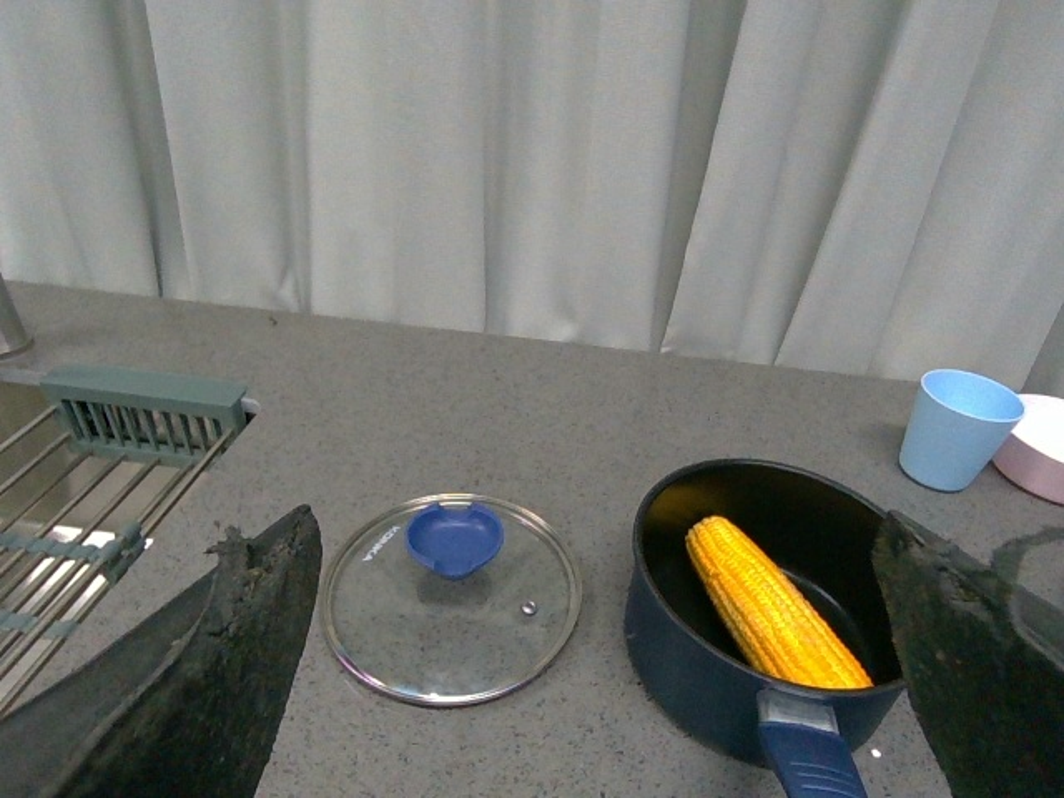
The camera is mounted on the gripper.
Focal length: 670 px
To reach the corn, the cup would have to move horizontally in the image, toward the left.
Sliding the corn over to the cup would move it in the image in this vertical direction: up.
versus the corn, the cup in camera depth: farther
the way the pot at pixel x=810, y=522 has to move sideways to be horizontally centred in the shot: left.
